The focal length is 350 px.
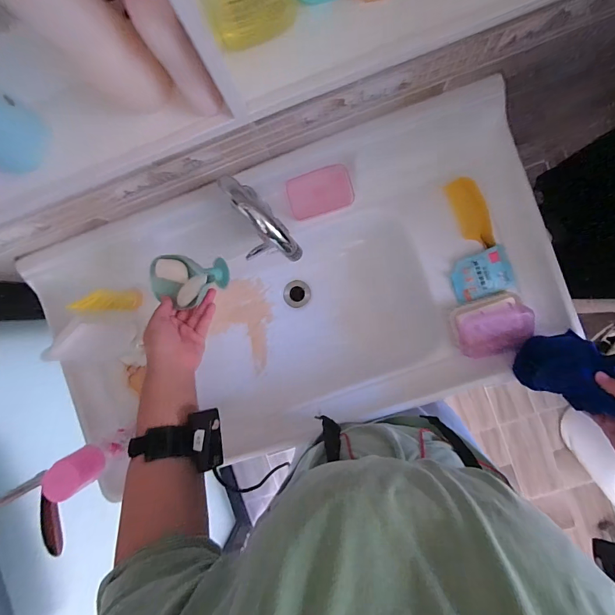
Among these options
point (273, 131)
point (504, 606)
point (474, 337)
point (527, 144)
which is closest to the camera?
point (504, 606)

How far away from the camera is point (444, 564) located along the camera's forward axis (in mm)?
235

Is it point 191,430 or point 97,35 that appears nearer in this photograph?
point 97,35

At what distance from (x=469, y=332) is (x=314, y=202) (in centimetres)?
34.5

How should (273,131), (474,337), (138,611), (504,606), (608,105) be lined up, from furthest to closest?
1. (608,105)
2. (474,337)
3. (273,131)
4. (138,611)
5. (504,606)

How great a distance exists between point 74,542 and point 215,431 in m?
0.490

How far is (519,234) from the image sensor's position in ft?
1.948

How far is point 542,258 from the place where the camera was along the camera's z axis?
0.580 meters

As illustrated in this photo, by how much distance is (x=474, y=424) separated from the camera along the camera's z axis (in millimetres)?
1359

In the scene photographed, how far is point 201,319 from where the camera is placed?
515mm

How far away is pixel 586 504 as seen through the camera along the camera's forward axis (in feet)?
4.317

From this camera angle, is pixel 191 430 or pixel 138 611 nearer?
pixel 138 611

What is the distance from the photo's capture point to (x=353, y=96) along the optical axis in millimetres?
494

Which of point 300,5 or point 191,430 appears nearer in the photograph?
point 300,5

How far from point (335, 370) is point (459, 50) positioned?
577 millimetres

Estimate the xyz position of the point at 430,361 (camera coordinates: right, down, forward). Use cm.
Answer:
(23.6, 10.3, 66.3)

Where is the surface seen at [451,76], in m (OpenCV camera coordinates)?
(0.214, -0.345, 0.518)

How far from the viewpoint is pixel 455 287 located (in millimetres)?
616

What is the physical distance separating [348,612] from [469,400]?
1.306m

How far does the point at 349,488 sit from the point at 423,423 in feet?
1.080

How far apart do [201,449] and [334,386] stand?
0.375 metres

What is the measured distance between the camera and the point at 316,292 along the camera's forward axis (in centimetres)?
77.0

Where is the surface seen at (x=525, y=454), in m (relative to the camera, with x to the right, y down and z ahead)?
(0.855, 0.576, 1.356)
